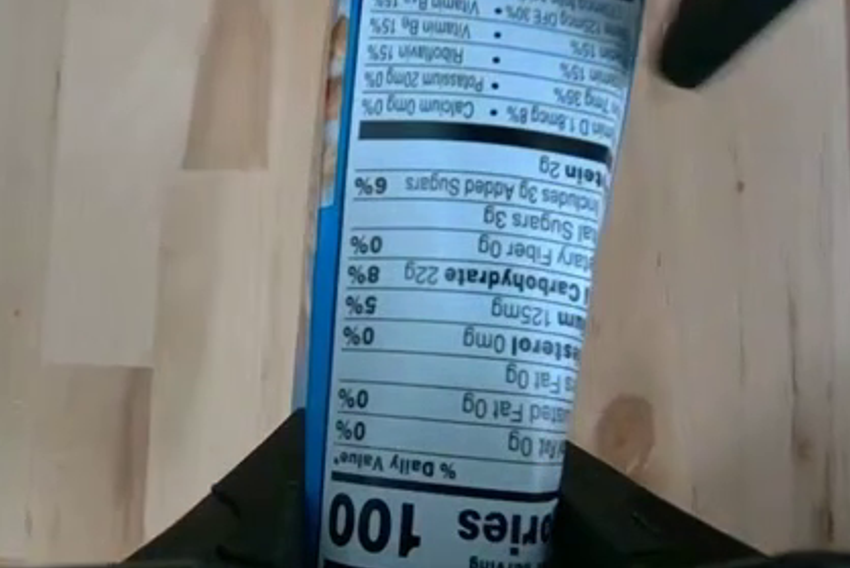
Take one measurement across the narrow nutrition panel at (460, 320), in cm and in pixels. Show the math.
True span ≈ 3.1 cm
Edges: (313, 305), (584, 334)
Span in pixels = √((584 - 313)² + (334 - 305)²) = 273 px
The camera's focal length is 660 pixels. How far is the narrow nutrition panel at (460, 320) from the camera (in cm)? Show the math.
Depth = focal length · true span / span in pixels = 660 · 3.1 / 273 = 7.5 cm
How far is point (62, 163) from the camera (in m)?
0.24
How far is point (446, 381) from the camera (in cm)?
7.0
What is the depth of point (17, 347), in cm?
24.0
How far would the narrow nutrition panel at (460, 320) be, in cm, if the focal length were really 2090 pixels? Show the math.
Depth = focal length · true span / span in pixels = 2090 · 3.1 / 273 = 23.7 cm
